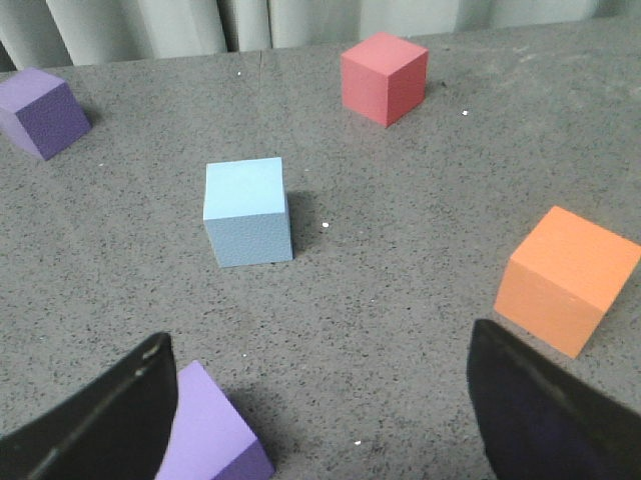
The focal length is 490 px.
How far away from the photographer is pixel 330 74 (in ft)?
1.88

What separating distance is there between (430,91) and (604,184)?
0.653 ft

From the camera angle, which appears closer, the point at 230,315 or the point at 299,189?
the point at 230,315

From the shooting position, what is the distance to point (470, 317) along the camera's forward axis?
1.158 feet

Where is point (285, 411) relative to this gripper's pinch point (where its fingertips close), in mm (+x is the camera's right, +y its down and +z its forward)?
(-23, 86, 202)

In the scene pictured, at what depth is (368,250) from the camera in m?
0.40

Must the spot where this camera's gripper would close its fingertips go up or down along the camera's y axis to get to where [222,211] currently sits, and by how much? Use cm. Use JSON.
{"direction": "up", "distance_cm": 4.4}

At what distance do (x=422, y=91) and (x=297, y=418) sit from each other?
352mm

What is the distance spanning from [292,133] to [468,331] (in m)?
0.27

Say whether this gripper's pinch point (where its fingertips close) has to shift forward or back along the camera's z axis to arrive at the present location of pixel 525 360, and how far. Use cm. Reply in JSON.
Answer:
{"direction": "back", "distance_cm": 2.5}

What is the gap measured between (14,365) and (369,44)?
0.41 m

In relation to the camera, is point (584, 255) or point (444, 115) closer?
point (584, 255)

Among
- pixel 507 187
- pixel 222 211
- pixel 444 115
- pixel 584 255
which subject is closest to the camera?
pixel 584 255

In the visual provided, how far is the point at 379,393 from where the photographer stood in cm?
32.2

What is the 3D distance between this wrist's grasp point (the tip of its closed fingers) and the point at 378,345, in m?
0.24

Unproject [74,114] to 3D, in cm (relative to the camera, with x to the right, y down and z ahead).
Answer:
(-24.9, -11.7, 50.9)

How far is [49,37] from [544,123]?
1.974 ft

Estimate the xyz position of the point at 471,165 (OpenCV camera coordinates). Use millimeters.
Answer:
(142, -58, 457)

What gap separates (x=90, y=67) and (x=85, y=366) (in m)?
0.42

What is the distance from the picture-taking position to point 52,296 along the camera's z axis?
0.39 metres

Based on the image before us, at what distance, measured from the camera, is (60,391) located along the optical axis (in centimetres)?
33.9

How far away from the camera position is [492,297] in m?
0.36

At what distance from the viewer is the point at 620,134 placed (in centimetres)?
46.9

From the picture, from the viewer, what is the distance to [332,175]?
18.16 inches

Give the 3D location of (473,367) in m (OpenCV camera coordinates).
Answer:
(0.035, 0.031, 0.111)

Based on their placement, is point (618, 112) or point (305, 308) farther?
point (618, 112)

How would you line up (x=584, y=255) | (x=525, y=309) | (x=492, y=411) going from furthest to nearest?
(x=525, y=309) > (x=584, y=255) > (x=492, y=411)
